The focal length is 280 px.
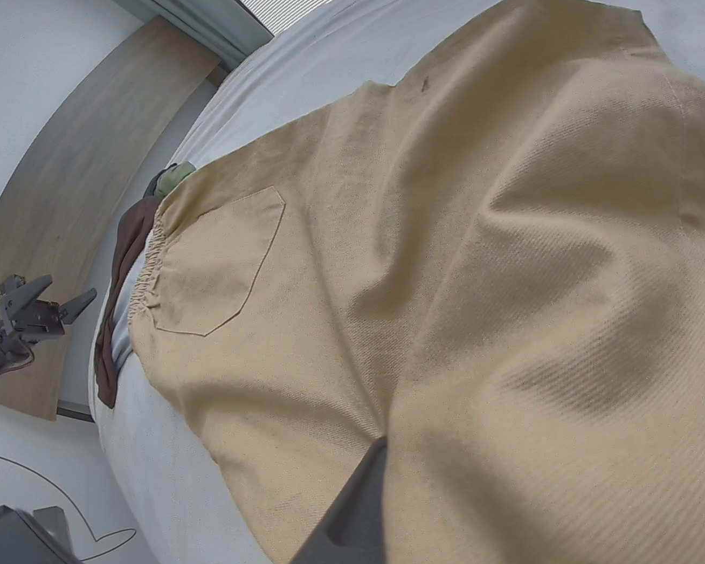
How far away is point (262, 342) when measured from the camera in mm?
184

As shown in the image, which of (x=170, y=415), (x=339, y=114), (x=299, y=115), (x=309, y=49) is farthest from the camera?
(x=309, y=49)

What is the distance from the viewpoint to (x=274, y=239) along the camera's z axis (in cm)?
19.0

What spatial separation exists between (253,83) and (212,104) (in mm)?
519

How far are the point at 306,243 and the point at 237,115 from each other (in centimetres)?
47.6

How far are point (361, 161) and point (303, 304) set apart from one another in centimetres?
10.2

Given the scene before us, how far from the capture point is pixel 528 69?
11.6 centimetres

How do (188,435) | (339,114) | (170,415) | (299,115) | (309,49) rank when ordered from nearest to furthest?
1. (339,114)
2. (188,435)
3. (170,415)
4. (299,115)
5. (309,49)

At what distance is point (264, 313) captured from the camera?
0.664ft

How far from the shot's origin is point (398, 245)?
0.448ft

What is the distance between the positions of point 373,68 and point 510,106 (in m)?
0.162

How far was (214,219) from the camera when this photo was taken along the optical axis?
0.254 m

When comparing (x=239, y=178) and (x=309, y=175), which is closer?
(x=309, y=175)

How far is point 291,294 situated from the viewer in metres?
0.198

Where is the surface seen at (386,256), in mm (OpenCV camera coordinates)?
(17, -13, 138)

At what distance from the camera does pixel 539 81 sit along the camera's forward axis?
0.376 ft

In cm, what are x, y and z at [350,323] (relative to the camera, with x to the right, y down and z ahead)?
(-0.1, 2.0, 13.4)

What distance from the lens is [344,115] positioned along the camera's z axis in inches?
6.46

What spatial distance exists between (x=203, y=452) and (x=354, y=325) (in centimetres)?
15.8

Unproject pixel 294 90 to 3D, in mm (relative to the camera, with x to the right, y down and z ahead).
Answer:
(-86, -257, 340)

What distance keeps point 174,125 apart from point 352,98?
115.5 centimetres

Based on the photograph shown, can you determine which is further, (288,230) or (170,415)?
(170,415)

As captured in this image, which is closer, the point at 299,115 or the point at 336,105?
the point at 336,105
